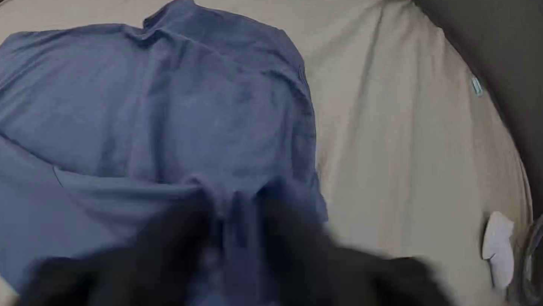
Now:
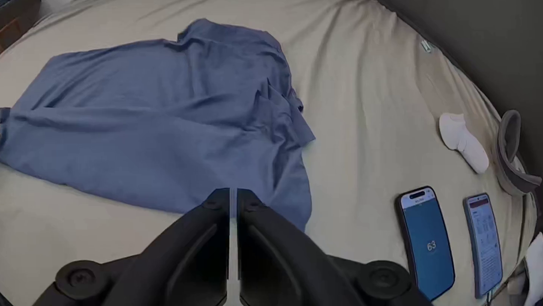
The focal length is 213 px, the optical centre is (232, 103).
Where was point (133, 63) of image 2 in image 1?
[77, 61]
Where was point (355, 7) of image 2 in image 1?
[399, 12]
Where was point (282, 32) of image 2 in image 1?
[306, 35]
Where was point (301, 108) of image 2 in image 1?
[318, 209]
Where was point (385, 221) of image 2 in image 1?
out of view
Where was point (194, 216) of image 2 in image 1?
on the gripper
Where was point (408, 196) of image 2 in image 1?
out of view
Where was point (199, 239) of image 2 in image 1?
on the gripper
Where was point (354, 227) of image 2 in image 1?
out of view
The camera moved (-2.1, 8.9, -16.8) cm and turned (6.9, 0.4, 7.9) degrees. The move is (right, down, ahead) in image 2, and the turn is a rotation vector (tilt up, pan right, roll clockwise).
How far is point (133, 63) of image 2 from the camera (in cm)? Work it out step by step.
Match in image 1: (77, 61)
Lens distortion: too large to triangulate
Depth ≈ 43.3 cm
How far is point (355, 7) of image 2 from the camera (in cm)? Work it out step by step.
Match in image 1: (399, 12)
Lens distortion: too large to triangulate
Depth ≈ 64.9 cm
